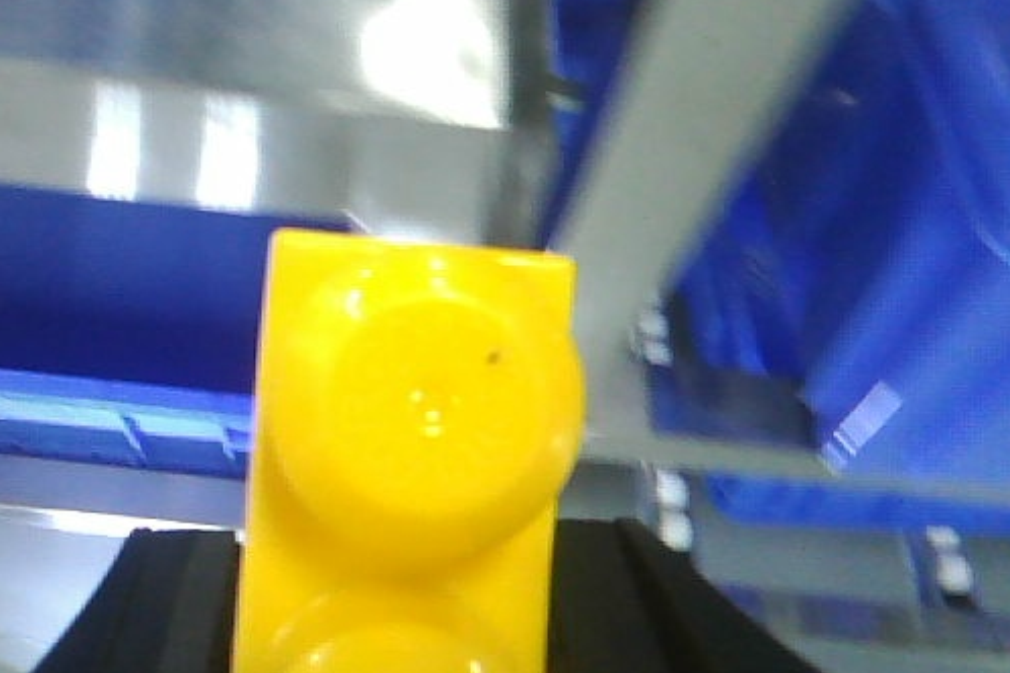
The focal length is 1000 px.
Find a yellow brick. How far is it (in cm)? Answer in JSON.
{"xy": [414, 487], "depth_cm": 8.6}
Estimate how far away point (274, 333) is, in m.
0.094
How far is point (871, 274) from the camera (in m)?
0.405
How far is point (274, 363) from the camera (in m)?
0.093
